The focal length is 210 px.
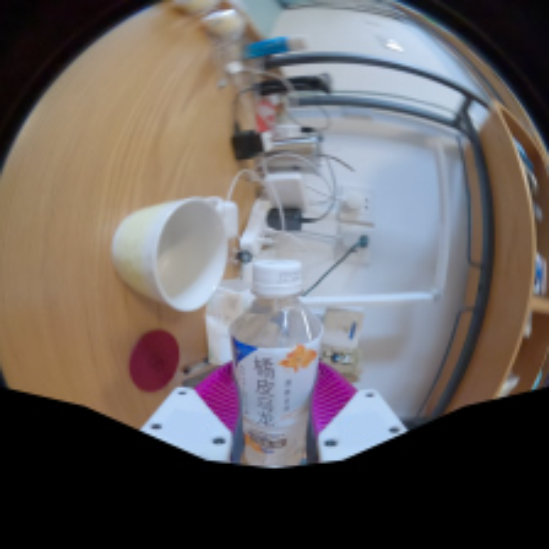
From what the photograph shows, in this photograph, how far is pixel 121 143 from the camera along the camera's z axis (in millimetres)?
129

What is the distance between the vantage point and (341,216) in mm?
449

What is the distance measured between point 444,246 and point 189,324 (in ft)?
1.482

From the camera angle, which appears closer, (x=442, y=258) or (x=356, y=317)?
(x=442, y=258)

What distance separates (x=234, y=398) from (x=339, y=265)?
41.4 cm

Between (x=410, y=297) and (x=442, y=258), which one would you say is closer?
(x=442, y=258)

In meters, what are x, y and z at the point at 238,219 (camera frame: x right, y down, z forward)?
(-0.065, -0.095, 0.366)

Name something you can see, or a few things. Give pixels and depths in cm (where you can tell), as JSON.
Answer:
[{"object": "round magenta coaster", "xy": [153, 361], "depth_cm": 21.1}, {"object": "clear plastic water bottle", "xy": [278, 368]}, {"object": "white cup", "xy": [167, 248], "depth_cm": 21.2}, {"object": "wooden table", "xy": [99, 172]}]

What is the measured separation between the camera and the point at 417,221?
0.396m

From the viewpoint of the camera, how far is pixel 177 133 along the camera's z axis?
7.61 inches

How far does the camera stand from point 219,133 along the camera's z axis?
26.4 centimetres

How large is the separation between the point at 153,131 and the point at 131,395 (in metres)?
0.296

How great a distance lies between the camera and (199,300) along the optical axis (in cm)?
17.8

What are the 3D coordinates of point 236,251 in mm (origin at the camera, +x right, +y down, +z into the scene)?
(-68, -38, 363)

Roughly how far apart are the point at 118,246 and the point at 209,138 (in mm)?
201

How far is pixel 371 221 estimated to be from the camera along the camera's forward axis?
43.2 cm

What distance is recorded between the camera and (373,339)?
0.452m

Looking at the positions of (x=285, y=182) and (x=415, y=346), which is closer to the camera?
(x=285, y=182)
